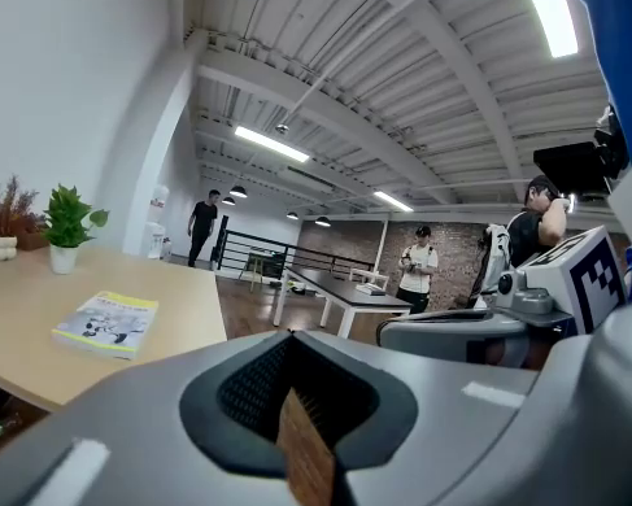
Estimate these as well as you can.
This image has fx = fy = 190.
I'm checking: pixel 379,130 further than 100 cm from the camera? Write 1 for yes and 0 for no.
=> 1
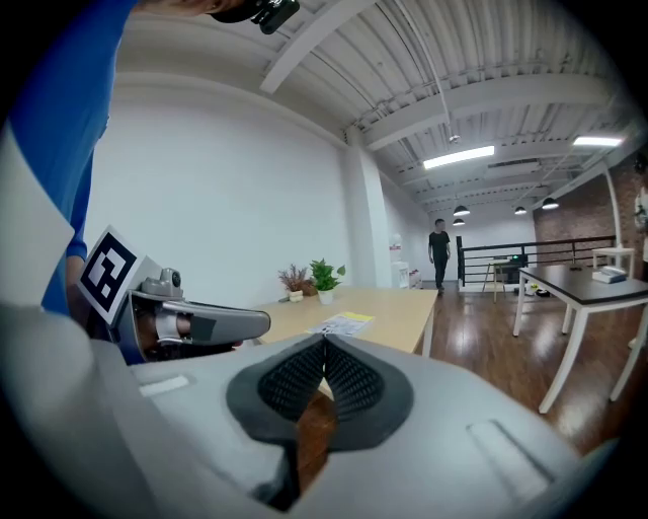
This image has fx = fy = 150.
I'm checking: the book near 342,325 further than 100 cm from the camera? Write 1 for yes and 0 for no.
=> 0
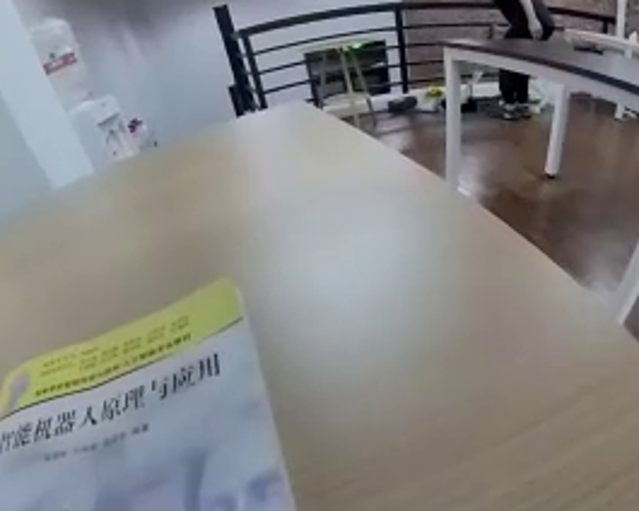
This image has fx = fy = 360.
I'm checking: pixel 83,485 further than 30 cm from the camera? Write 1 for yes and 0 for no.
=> 0
